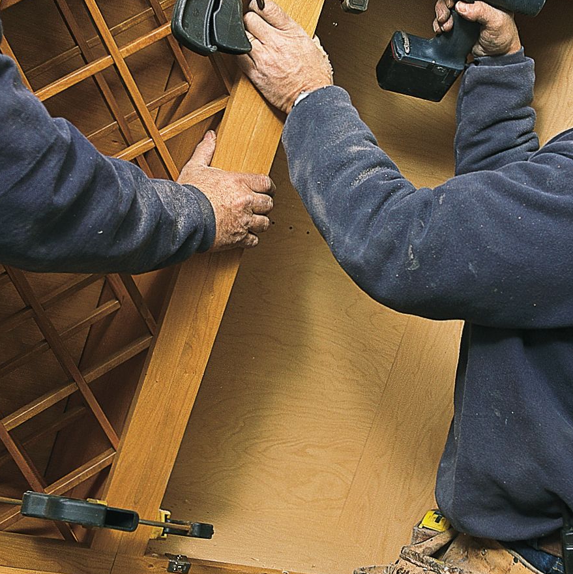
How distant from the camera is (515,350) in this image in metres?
1.36

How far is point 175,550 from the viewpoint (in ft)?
6.24

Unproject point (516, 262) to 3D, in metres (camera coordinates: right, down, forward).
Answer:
(0.29, -0.03, 1.25)

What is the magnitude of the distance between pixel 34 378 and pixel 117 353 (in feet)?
0.93

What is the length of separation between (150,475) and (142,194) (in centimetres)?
51

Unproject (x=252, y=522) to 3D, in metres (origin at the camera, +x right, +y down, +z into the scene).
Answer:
(-0.07, 0.48, 2.05)

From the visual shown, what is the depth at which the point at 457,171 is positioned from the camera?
1733 millimetres

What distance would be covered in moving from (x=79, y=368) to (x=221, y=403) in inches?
15.1

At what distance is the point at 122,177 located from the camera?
49.9 inches

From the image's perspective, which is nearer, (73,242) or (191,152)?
(73,242)

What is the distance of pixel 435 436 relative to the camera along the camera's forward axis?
2183 mm

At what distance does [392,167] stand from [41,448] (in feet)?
3.06

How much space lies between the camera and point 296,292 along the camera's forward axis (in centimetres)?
203

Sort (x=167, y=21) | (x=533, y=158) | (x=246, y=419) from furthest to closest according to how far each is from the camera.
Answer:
(x=246, y=419) → (x=167, y=21) → (x=533, y=158)

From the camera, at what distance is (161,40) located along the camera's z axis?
5.78 ft

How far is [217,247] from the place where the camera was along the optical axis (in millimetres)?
1492

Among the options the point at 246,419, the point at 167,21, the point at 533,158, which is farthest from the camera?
the point at 246,419

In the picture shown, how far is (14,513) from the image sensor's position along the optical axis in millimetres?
1625

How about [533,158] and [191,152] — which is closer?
[533,158]

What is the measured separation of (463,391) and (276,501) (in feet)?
2.46

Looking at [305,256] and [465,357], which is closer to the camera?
[465,357]

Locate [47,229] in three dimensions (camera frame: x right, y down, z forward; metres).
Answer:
(-0.28, -0.07, 1.17)

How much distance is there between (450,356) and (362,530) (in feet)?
1.37
